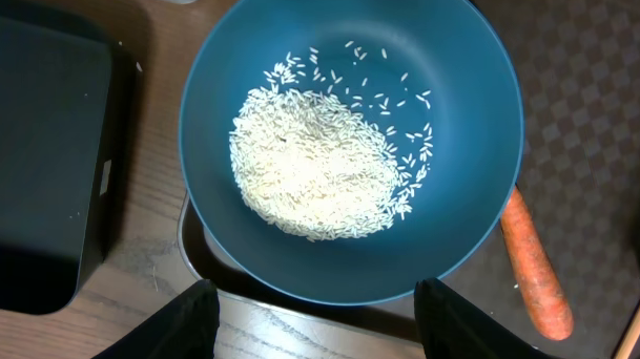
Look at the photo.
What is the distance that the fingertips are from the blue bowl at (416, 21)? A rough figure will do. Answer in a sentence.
The blue bowl at (416, 21) lies roughly 19cm from the fingertips.
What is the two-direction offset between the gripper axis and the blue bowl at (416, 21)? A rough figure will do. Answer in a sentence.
To line the gripper up with the blue bowl at (416, 21) in its own frame, it should move 6cm to the right and 7cm up.
